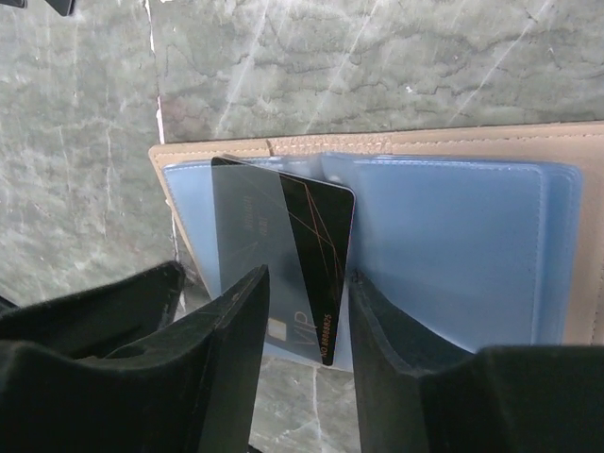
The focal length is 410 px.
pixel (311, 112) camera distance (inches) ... 5.2
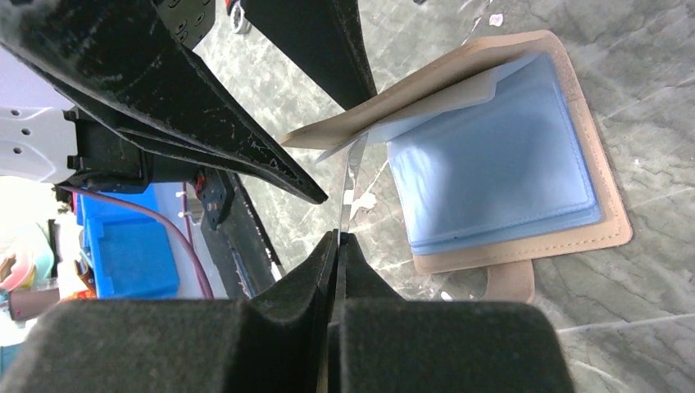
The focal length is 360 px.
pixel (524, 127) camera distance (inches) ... 6.1
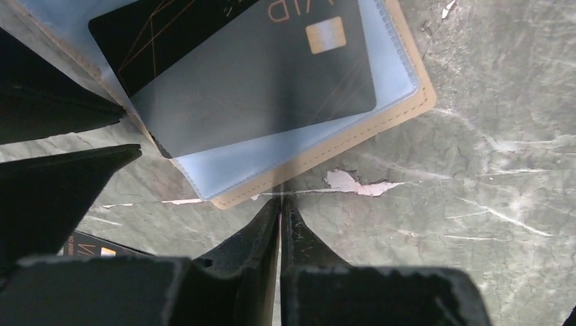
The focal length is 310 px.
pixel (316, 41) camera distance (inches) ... 4.2
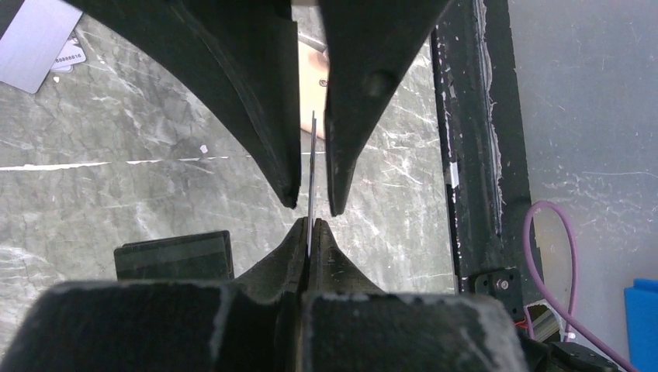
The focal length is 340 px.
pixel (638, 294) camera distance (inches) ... 18.1
